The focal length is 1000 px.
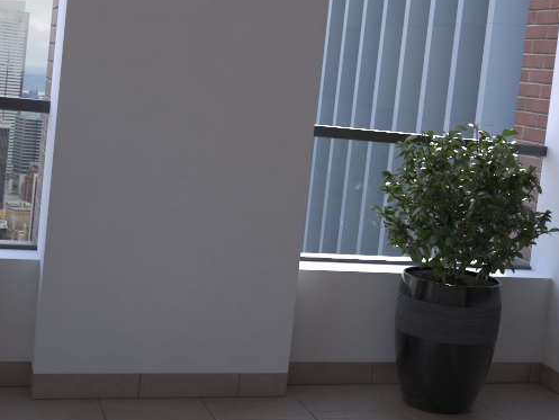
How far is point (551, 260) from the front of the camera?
462cm

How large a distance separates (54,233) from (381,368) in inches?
61.7

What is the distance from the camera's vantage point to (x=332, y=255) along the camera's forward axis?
4485mm

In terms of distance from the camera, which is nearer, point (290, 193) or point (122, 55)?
point (122, 55)

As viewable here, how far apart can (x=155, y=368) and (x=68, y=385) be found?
0.33 metres

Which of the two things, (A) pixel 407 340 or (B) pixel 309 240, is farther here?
(B) pixel 309 240

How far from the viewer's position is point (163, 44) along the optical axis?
3770mm

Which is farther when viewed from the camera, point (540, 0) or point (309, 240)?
point (540, 0)

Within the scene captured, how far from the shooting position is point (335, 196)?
4445 millimetres

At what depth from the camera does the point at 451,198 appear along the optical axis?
154 inches

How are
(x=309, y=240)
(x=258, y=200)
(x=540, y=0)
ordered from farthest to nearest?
(x=540, y=0)
(x=309, y=240)
(x=258, y=200)

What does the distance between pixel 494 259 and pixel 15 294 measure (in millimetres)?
1891

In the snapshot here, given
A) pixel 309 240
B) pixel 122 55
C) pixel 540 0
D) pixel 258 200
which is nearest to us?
pixel 122 55

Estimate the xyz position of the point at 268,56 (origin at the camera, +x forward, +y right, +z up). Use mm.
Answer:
(3895, -44, 600)

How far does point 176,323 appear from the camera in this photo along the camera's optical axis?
396cm

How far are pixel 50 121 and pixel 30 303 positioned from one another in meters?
0.71

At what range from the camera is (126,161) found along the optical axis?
12.5 ft

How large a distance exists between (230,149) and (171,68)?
389 millimetres

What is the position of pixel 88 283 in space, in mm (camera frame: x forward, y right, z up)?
(3836, -718, -273)

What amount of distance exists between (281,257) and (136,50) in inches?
39.5

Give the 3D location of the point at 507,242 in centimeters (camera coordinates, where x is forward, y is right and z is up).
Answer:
(383, 88, -13)

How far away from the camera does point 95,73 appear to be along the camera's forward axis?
3.72 meters

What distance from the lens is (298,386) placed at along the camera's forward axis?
4298 mm
